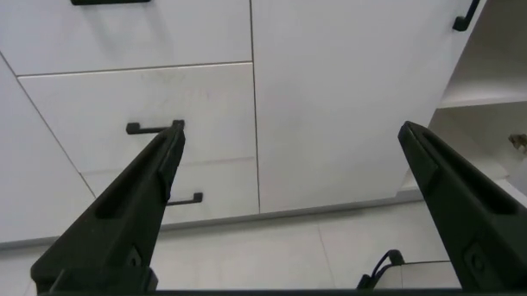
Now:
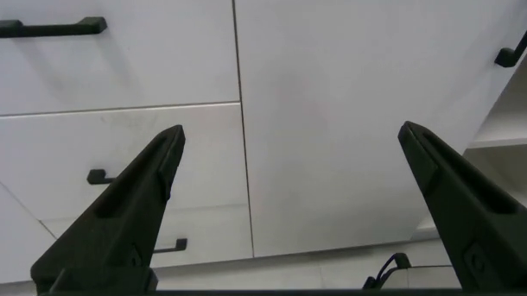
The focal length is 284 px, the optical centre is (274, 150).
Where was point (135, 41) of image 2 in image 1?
[172, 9]
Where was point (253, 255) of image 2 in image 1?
[259, 211]
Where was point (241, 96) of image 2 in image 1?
[253, 56]
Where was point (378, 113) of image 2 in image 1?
[363, 72]
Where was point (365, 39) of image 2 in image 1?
[350, 7]
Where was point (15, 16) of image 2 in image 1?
out of view
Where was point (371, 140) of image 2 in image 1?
[357, 97]
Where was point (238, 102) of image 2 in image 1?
[250, 61]
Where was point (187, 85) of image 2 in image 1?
[211, 47]
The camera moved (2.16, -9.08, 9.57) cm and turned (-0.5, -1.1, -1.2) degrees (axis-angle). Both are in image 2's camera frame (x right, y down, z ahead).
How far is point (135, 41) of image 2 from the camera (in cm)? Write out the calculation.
Same point in image 1: (172, 9)
Lens distortion: small
Corrected for the turn = (172, 9) rotated by (0.5, 1.1, 1.2) degrees = (181, 5)
Shift in x = 181 − 135 = 46 px
Pixels from centre = 181 − 274 = -93 px
Depth = (focal length × move right − pixels from centre × move ahead) / shift = (284 × 2.16 − (-93) × 9.57) / 46 = (613.44 − (-890.01)) / 46 = 1503.45 / 46 = 32.7 cm
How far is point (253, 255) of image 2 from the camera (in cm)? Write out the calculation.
Same point in image 1: (259, 211)
Lens distortion: small
Corrected for the turn = (259, 211) rotated by (0.5, 1.1, 1.2) degrees = (263, 208)
Shift in y = 208 − 255 = -47 px
Pixels from centre = 208 − 150 = 58 px
Depth = (focal length × move down − pixels from centre × move ahead) / shift = (284 × (-9.08) − 58 × 9.57) / (-47) = (-2578.72 − 555.06) / (-47) = -3133.78 / (-47) = 66.7 cm
